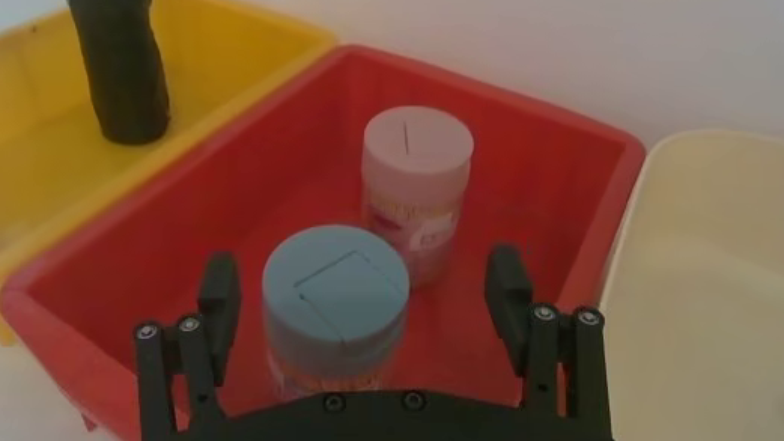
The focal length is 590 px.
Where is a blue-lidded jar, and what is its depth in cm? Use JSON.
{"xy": [334, 303], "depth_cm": 17.8}
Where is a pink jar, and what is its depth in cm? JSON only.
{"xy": [417, 181], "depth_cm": 22.7}
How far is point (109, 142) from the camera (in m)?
0.364
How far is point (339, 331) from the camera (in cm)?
17.0
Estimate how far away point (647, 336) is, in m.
0.251
